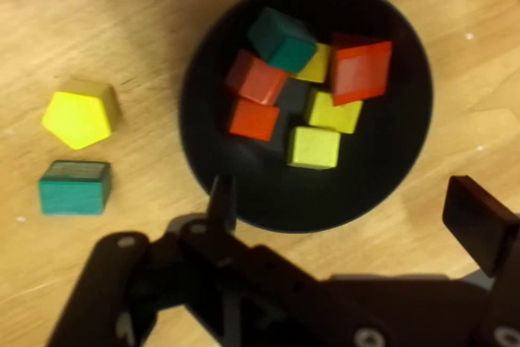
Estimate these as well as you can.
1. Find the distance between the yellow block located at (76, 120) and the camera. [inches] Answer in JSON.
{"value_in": 9.8}
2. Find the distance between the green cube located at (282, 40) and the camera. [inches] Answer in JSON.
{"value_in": 9.6}
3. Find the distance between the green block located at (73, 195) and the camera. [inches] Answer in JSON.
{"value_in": 10.7}
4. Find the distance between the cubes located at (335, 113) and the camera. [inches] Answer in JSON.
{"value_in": 11.7}
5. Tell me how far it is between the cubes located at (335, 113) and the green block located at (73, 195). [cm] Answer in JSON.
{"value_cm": 19.7}
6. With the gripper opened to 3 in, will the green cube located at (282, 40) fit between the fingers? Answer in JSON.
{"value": true}
